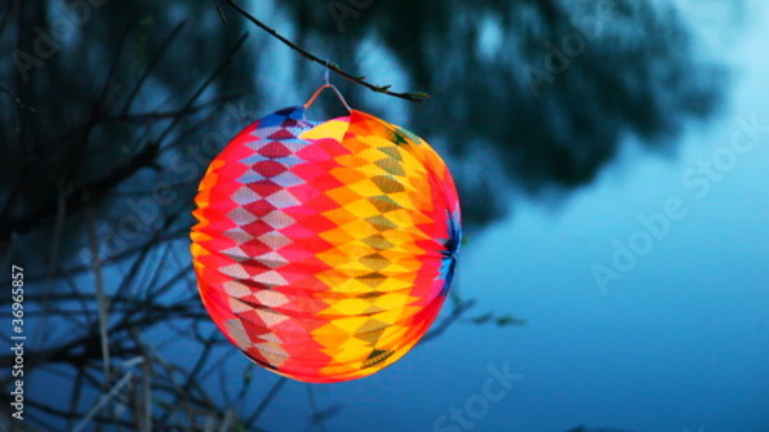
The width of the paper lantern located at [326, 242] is 0.236 metres.
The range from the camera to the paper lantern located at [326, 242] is 1.166 metres.
